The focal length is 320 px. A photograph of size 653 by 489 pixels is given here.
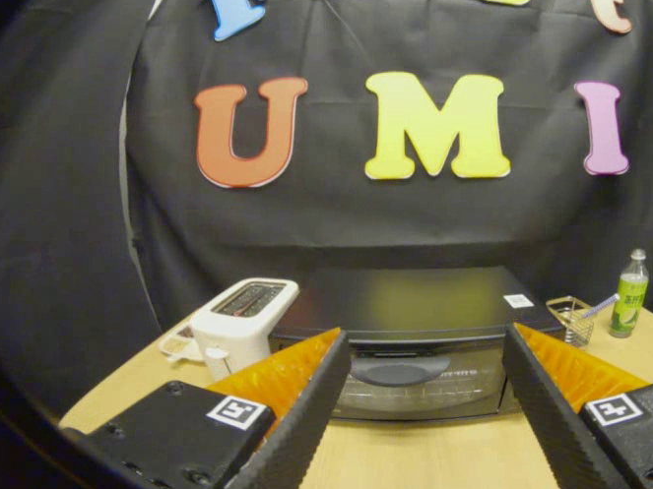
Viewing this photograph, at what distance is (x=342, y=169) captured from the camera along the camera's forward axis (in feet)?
2.390

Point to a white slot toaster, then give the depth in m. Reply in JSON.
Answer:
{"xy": [241, 325], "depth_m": 0.420}

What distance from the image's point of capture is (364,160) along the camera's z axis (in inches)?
28.34

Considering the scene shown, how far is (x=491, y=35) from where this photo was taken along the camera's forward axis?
0.626 meters

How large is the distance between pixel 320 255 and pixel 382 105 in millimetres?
434

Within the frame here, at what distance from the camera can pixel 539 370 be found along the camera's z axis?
0.089m

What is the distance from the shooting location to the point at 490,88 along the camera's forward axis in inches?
25.72

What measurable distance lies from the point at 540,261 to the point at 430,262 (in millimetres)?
282

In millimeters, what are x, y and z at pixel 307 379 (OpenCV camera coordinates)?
(-10, 57, 112)

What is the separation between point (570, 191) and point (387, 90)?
1.806 feet

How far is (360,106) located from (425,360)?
664 millimetres

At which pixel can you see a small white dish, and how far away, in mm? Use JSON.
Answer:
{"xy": [182, 344], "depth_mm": 588}

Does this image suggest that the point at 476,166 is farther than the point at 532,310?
Yes

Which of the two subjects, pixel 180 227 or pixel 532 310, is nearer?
pixel 532 310

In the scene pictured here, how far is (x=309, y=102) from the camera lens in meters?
0.730

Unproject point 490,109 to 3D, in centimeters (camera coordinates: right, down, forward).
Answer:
(39.1, -38.8, 65.9)

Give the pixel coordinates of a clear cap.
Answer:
(639, 255)

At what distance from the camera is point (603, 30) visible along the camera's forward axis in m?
0.504

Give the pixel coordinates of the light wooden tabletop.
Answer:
(429, 468)

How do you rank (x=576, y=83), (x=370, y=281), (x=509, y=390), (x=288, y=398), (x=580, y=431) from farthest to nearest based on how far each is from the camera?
(x=576, y=83) > (x=370, y=281) > (x=509, y=390) > (x=288, y=398) > (x=580, y=431)

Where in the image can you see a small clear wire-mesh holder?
(572, 320)

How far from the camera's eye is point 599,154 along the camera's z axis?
0.575 meters
